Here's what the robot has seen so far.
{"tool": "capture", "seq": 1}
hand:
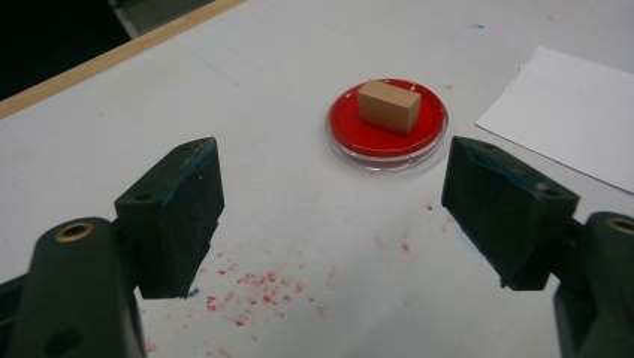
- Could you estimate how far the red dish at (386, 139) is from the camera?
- Around 203 mm.
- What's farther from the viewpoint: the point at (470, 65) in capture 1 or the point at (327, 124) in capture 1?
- The point at (470, 65) in capture 1 is further away.
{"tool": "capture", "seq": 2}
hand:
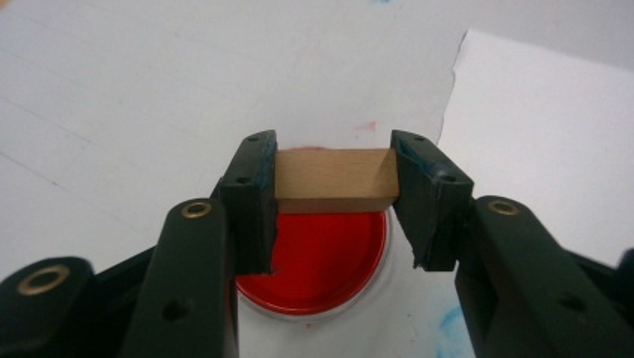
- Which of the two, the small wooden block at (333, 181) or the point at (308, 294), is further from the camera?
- Looks like the point at (308, 294).
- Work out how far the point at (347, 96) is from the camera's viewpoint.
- 184 mm or so.
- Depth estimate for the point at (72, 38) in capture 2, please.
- It's 230 mm away.
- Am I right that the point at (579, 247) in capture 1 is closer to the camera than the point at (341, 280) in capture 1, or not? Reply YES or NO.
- YES
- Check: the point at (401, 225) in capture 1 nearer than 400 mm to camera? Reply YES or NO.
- YES
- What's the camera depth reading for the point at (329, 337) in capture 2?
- 139 mm.
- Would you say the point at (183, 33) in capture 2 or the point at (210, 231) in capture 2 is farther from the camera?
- The point at (183, 33) in capture 2 is the more distant one.
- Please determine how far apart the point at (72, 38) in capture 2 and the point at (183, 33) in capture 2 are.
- Best guess: 85 mm.
